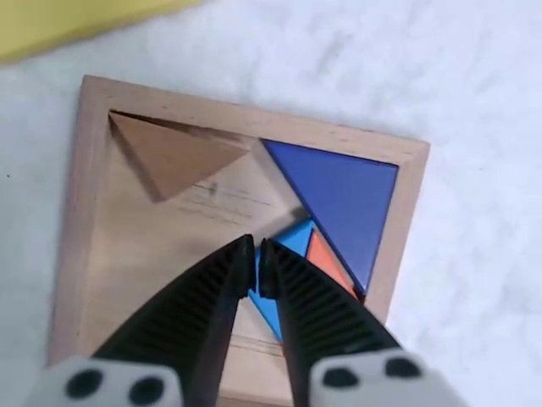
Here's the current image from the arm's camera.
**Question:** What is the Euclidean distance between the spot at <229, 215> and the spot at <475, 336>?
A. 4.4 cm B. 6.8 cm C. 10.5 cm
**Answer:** C

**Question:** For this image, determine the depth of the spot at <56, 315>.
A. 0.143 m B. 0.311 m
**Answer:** A

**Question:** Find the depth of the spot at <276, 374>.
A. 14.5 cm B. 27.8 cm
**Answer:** A

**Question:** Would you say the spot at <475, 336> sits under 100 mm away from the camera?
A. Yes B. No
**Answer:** B

